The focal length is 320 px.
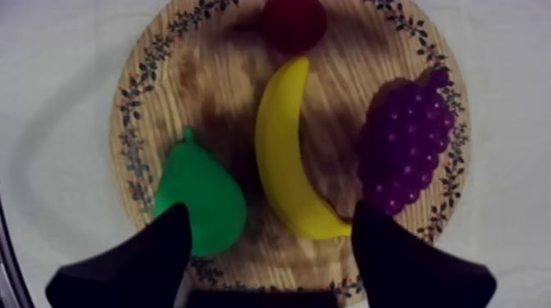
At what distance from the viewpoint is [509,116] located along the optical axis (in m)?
0.265

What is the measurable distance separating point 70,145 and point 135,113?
0.072 m

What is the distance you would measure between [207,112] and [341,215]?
13.6 centimetres

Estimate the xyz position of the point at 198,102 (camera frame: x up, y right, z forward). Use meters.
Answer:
(0.040, -0.065, 0.234)

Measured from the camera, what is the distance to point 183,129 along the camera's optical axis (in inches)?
9.20

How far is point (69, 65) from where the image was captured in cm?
21.7

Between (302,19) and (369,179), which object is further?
(369,179)

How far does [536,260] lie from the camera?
30.2 centimetres

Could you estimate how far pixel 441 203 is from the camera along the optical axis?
258mm

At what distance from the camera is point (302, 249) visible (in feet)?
0.847

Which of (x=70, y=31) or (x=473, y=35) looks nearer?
(x=70, y=31)

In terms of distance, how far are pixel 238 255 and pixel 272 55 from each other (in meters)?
0.163

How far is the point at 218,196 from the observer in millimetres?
200

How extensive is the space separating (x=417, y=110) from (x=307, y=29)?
3.71 inches

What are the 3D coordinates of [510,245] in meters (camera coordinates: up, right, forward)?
(-0.105, 0.261, 0.290)

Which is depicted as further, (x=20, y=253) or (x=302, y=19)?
(x=20, y=253)

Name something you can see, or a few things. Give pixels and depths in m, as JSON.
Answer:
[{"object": "pear", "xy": [198, 197], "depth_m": 0.195}, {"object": "small red fruit", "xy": [293, 22], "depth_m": 0.203}, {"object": "wooden board", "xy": [156, 89], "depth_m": 0.225}]

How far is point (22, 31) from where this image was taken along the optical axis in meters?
0.205
